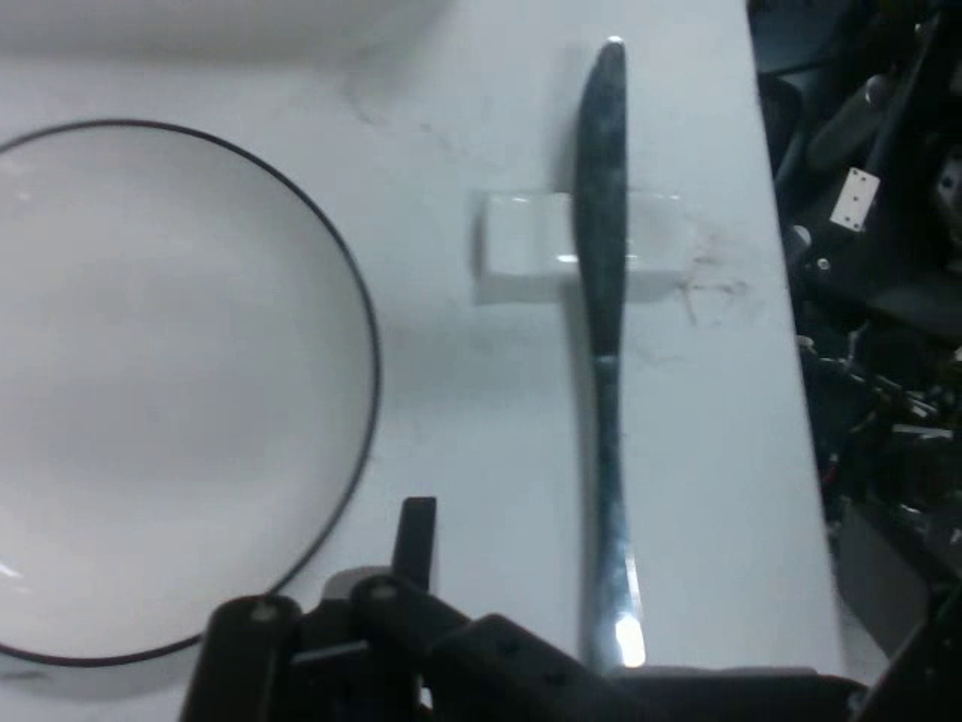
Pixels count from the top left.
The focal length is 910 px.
I'd like the real length of the blade, please.
a) 11.3 centimetres
b) 18.4 centimetres
c) 29.9 centimetres
d) 48.6 centimetres
a
Give me the width of the blade, please. (Unit: centimeters)
1.8 centimetres
What's the straight distance from the blade near (603,134) over to the knife near (617,640)?
a) 31.2 centimetres
b) 100.2 centimetres
c) 17.4 centimetres
d) 55.9 centimetres
c
Camera-to-blade range?
a) 54.3 centimetres
b) 32.2 centimetres
c) 19.1 centimetres
b
